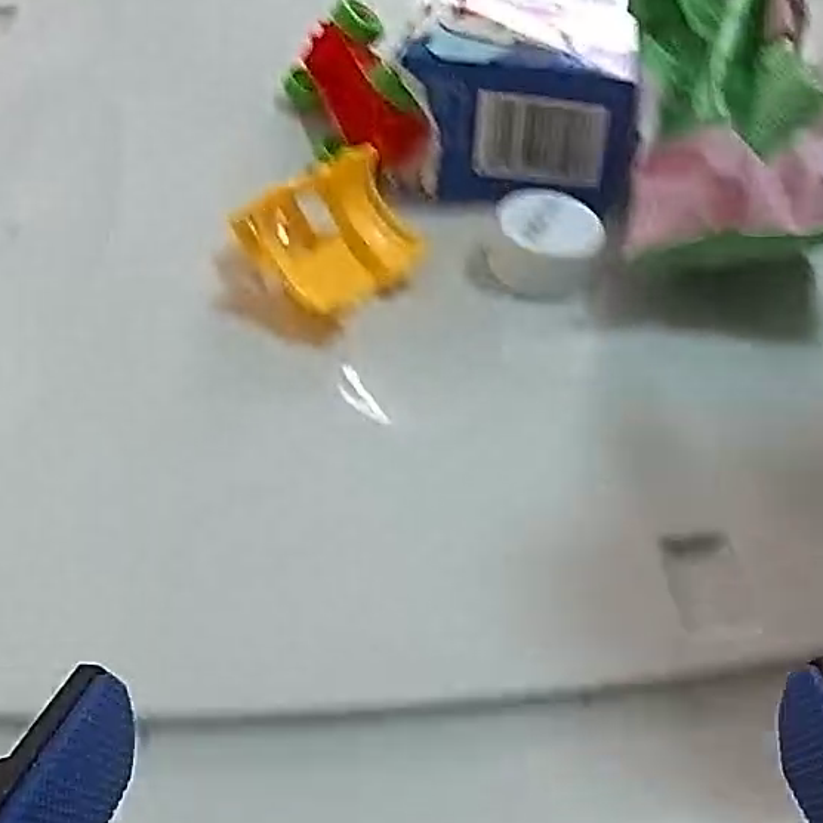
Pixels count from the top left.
If someone accidentally deleted half the image and the white cap at column 548, row 240 vanished, which half went, right or left?
right
Cropping in from just one edge, from which edge, bottom or top, would the white cap at column 548, row 240 survive longer than the pale plastic bin lid?
bottom
